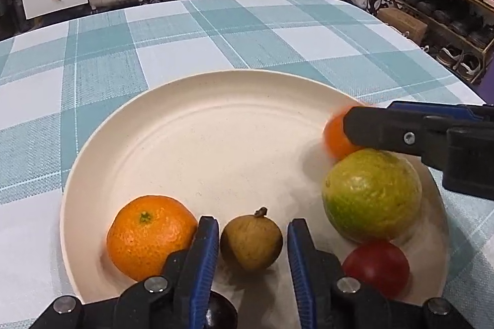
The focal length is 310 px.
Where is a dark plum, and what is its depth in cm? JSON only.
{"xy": [218, 320], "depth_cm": 11.5}
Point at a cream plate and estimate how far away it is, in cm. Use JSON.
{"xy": [212, 144], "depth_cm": 21.2}
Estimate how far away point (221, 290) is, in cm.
14.4
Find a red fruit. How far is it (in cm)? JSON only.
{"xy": [376, 267], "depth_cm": 13.3}
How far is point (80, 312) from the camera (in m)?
0.062
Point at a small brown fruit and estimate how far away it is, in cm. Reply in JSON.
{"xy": [252, 244], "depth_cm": 12.8}
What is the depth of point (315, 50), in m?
0.342
